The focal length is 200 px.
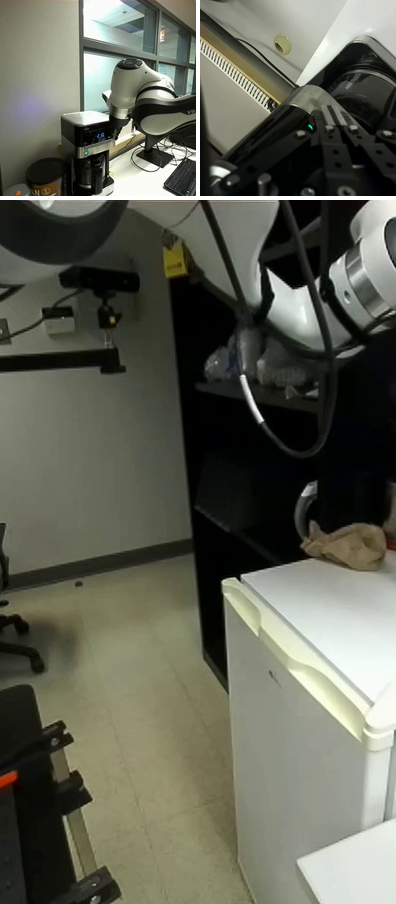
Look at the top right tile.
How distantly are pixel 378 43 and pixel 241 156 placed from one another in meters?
0.329

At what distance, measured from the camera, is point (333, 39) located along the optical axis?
43.5 centimetres

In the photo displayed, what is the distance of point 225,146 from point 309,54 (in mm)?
375

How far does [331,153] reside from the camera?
0.097 meters

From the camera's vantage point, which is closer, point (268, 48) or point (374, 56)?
point (374, 56)

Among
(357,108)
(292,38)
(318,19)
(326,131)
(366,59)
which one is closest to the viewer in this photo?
(326,131)

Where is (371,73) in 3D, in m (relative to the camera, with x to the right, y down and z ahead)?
(0.126, -0.043, 0.346)

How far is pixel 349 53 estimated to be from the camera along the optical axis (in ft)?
1.232

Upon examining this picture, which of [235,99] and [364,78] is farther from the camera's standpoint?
[235,99]

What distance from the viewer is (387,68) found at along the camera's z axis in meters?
0.346

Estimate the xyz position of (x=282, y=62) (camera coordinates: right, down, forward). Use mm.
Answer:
(-55, -128, 710)

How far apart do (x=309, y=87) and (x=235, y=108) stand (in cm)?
46.1

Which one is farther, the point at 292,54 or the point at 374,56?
the point at 292,54

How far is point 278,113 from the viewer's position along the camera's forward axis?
0.630 ft

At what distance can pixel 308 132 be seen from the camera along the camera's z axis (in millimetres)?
124

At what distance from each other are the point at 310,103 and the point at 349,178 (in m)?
0.121

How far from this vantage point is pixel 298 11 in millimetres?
593

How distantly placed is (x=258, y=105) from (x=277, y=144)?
0.564m

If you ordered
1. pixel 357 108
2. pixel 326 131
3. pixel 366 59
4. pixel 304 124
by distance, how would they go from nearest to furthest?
pixel 326 131 < pixel 304 124 < pixel 357 108 < pixel 366 59

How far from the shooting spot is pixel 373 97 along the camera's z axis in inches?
11.97

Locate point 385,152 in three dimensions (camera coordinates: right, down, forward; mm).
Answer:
(43, 27, 99)

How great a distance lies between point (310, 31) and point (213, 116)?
387mm

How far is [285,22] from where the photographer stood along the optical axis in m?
0.634
